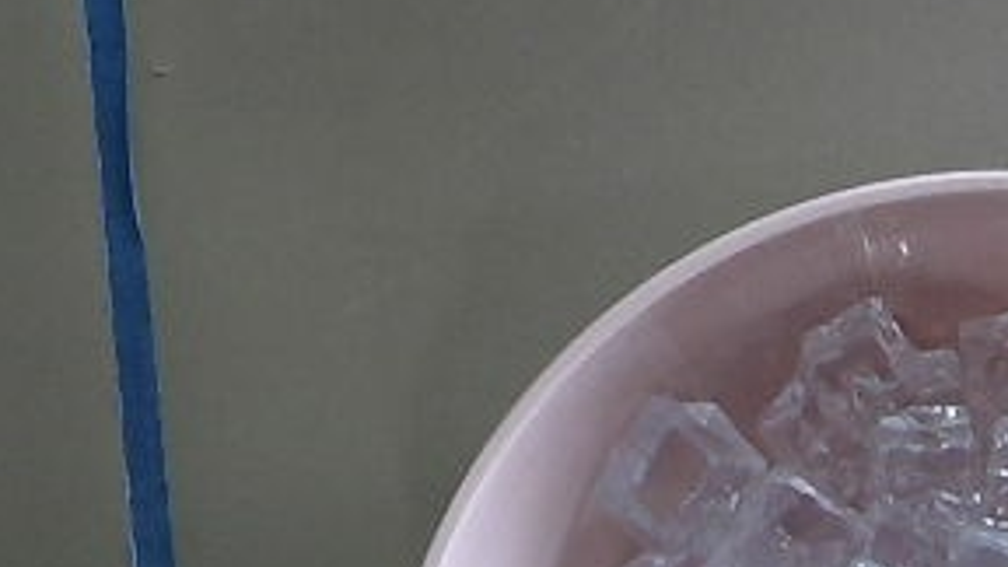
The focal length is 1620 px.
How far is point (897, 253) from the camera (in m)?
0.287
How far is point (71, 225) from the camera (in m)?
0.383
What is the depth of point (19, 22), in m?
0.390
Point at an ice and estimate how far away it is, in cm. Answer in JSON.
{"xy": [684, 460], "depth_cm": 31.6}
